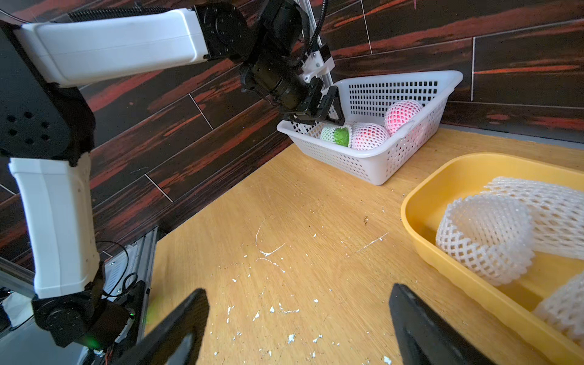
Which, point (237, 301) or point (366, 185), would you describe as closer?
point (237, 301)

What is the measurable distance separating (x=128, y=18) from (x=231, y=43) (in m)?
0.12

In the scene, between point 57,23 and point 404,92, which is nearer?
point 57,23

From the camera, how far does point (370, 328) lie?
243 mm

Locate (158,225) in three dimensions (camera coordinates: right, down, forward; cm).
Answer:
(-45.3, 13.9, 67.1)

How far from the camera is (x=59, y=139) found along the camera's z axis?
235mm

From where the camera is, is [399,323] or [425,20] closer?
[399,323]

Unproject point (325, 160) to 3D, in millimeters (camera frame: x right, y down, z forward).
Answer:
(72, -46, 493)

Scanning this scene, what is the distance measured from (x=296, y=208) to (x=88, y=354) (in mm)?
450

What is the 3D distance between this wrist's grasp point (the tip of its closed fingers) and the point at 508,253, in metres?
0.21

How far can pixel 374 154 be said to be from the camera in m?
0.31

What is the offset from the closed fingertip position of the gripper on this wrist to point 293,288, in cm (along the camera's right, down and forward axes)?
(-0.4, 10.7, 22.5)

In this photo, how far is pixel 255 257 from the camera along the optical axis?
1.310 ft

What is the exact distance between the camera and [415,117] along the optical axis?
328 millimetres

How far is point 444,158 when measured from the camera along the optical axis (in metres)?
0.38

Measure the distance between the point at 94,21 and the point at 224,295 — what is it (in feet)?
1.29

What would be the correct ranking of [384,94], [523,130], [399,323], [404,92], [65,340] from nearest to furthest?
[399,323] → [65,340] → [523,130] → [404,92] → [384,94]

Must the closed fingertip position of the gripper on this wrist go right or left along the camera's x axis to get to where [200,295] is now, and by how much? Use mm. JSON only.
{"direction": "left", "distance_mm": 44}

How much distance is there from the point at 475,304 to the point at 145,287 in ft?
1.95

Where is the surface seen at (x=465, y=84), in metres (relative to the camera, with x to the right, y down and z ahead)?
(0.329, -0.173, 0.394)

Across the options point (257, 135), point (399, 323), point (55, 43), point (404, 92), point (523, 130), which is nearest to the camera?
point (399, 323)

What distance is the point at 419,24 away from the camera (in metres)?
0.40

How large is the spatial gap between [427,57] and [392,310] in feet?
1.63

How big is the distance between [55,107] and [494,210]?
463mm

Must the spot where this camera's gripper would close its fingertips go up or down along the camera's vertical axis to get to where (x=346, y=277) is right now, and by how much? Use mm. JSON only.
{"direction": "down", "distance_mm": 81}

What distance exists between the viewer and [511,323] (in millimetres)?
185

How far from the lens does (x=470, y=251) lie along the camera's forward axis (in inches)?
7.52
